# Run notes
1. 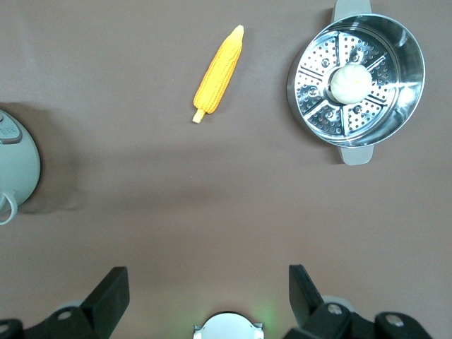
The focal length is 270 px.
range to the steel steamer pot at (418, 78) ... 513 millimeters
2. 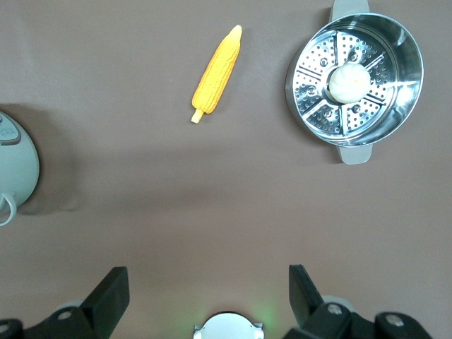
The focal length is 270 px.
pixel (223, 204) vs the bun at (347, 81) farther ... Pixel (223, 204)
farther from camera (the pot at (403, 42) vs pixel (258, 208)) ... Pixel (258, 208)
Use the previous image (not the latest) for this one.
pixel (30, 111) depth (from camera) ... 598 millimeters
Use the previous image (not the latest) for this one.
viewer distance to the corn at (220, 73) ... 537 millimeters
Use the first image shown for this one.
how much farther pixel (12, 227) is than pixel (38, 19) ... 110 millimeters
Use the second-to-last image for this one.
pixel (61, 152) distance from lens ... 619 millimeters
